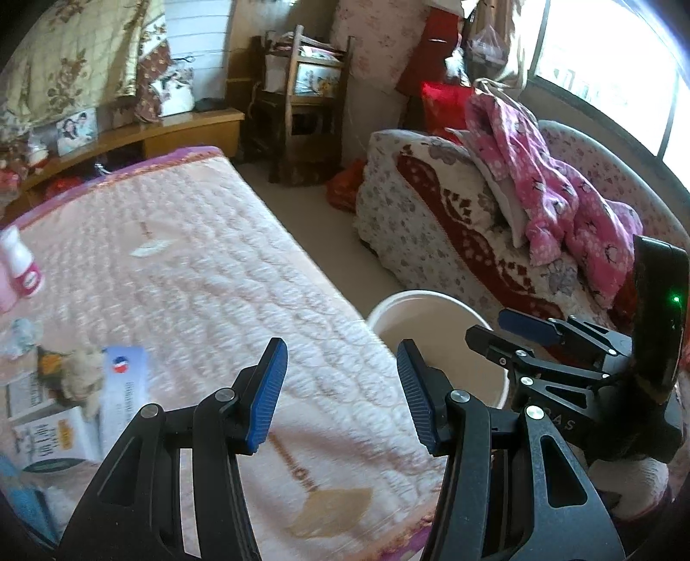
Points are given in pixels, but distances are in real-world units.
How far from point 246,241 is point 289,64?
117.1 centimetres

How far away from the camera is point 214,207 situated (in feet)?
1.290

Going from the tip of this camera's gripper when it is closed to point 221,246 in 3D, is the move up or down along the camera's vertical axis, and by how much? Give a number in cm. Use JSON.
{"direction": "up", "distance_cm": 8.4}

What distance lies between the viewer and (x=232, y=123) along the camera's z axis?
1.126 meters

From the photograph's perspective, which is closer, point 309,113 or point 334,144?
point 309,113

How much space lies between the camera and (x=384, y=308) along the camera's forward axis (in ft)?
1.376

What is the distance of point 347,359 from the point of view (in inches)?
9.91

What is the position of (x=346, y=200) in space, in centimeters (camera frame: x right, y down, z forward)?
(2.7, -40.0, 126.8)

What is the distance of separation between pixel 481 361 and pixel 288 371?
375 mm

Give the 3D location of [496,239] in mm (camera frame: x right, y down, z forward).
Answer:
(406, -113, 606)

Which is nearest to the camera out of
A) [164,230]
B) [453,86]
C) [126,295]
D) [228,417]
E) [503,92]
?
[228,417]

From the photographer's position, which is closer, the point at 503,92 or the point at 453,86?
the point at 453,86

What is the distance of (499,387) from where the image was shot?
1.180 ft

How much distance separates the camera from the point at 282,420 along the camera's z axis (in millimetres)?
197

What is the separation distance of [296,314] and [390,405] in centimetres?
13.5

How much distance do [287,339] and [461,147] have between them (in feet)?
2.737

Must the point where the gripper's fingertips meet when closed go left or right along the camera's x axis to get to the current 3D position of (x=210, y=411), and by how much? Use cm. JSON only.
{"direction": "left", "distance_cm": 4.0}

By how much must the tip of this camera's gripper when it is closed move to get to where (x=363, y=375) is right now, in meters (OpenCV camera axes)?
(0.022, 0.054, 0.113)

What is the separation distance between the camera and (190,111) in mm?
1117

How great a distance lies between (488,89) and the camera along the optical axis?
901 mm

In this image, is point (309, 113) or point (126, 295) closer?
point (126, 295)

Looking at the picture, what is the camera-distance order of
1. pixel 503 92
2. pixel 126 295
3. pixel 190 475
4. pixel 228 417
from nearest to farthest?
1. pixel 228 417
2. pixel 190 475
3. pixel 126 295
4. pixel 503 92

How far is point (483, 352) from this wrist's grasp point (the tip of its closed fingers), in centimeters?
10.3

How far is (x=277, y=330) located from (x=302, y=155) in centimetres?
127.1

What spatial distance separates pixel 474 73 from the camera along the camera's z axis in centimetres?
96.8

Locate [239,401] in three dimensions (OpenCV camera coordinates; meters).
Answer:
(-0.033, 0.039, 0.076)

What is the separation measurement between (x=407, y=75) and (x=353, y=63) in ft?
1.056
